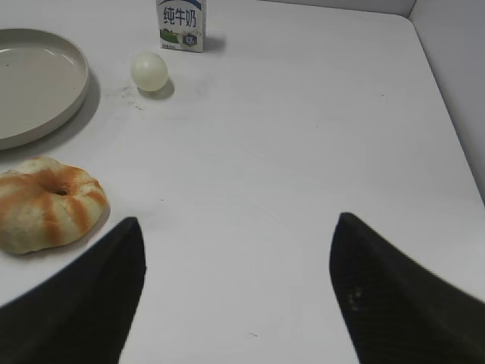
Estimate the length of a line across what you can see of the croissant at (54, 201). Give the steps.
Physical span ≈ 8.6 cm
Edge pixels: (54, 160), (54, 247)
Span in pixels = 247 - 160 = 87 px
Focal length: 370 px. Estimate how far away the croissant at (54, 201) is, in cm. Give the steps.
Depth = focal length × physical span / span in pixels = 370 × 8.6 / 87 = 36.6 cm
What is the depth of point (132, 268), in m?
0.106
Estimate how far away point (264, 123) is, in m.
0.473
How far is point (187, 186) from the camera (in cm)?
41.1
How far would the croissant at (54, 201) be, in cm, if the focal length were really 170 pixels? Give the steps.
Depth = focal length × physical span / span in pixels = 170 × 8.6 / 87 = 16.8 cm
